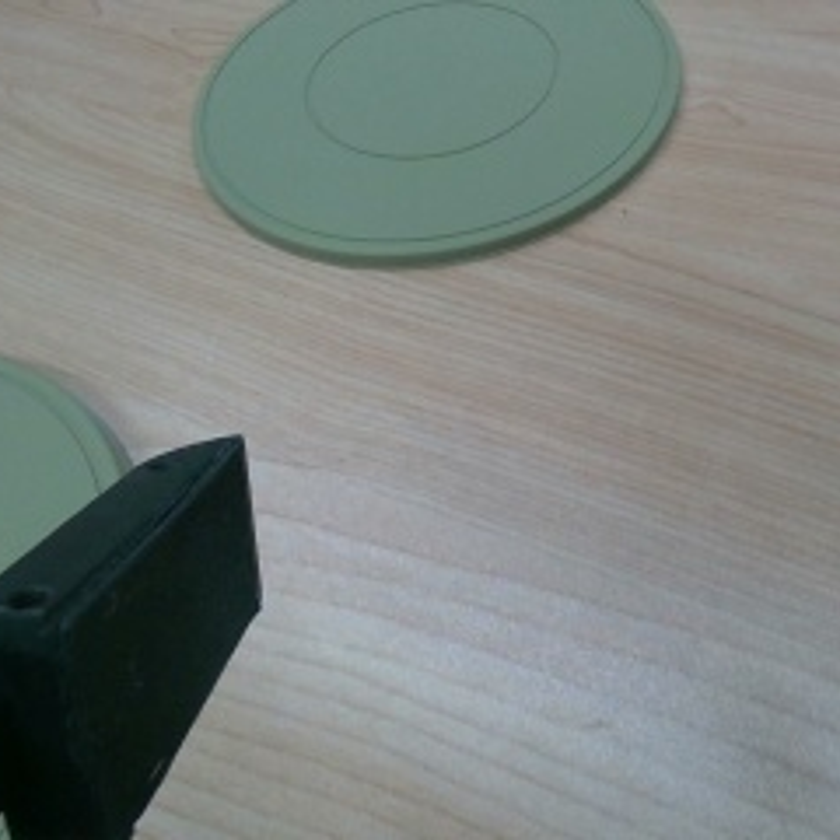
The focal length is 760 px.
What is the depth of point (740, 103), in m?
0.235
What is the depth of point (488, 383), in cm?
18.9
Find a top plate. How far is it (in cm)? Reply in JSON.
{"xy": [421, 127], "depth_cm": 24.1}
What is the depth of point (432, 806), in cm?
14.1
